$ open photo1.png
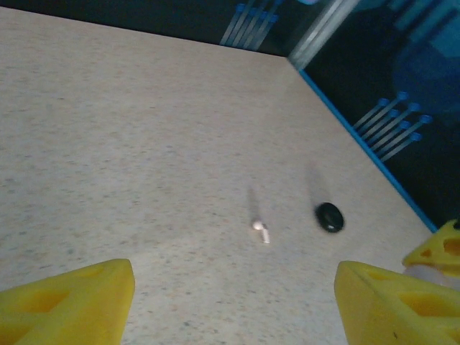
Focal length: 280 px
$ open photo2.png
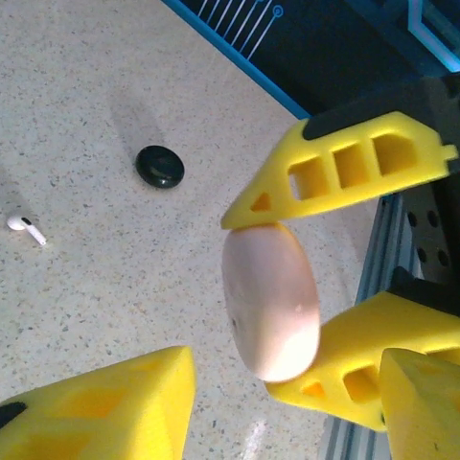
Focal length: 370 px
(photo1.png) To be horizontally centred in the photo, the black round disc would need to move left.
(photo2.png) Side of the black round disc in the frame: left.
